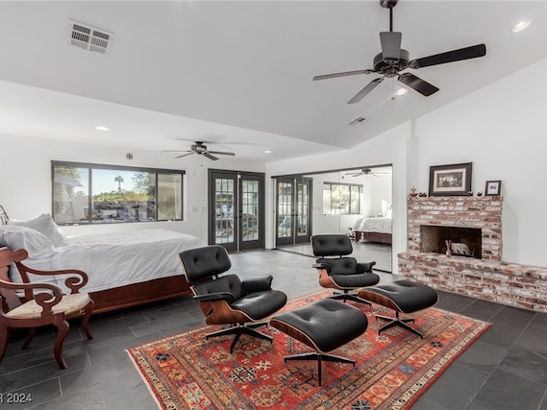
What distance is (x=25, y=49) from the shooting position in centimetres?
240

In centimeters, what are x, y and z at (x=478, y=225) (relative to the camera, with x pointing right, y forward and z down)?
(311, 417, 31)

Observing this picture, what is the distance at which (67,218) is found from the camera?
5.61 metres

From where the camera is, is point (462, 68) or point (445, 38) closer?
point (445, 38)

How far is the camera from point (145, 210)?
6507 mm

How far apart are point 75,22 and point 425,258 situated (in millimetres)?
5160

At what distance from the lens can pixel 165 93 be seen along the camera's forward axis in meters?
3.23

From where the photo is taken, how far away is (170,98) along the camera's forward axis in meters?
3.34

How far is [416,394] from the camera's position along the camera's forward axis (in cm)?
200

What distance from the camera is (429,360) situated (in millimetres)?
2411

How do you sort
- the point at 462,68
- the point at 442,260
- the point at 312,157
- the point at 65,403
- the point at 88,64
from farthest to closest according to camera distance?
the point at 312,157
the point at 442,260
the point at 462,68
the point at 88,64
the point at 65,403

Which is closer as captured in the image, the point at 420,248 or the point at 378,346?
the point at 378,346

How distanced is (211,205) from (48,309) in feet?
16.9

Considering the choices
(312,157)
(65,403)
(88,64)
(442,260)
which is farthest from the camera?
(312,157)

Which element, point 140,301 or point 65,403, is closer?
point 65,403

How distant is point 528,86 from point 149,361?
5664 mm

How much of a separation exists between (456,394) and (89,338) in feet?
10.8

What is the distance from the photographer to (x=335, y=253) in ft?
13.8

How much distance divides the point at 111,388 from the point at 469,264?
178 inches

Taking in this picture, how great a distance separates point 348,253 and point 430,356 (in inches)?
75.1

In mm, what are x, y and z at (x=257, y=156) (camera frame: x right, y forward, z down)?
(-400, 7173, -1213)

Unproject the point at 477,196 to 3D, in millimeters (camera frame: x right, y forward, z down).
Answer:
(3117, 4195, -132)

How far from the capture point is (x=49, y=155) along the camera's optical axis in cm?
532
